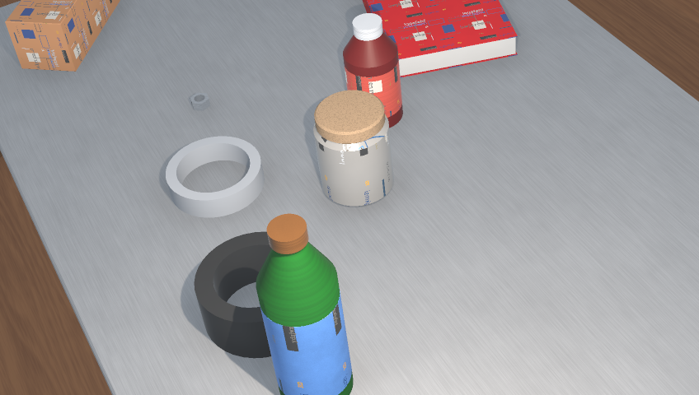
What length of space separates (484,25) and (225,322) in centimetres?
50.7

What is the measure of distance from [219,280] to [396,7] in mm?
458

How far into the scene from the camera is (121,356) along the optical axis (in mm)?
1019

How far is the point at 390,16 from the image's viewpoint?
1323mm

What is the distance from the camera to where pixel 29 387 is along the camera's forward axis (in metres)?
1.97

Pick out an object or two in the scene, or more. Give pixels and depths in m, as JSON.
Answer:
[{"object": "jar", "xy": [354, 148], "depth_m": 1.075}, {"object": "bottle", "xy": [374, 64], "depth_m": 1.157}]

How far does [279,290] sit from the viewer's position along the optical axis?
861mm

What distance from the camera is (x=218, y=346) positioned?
1015mm

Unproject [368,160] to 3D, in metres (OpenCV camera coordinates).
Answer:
(0.019, -0.035, 1.087)

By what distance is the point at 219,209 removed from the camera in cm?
113.4

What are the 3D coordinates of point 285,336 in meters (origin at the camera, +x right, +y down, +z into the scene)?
(-0.050, 0.108, 0.886)

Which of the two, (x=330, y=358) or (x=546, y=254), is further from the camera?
(x=546, y=254)

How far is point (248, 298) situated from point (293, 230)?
0.23m

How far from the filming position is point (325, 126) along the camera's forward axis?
1074mm

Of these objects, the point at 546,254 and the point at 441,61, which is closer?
the point at 546,254

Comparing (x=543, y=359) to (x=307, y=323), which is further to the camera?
(x=543, y=359)

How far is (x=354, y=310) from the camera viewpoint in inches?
40.62

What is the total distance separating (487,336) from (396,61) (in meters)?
0.33
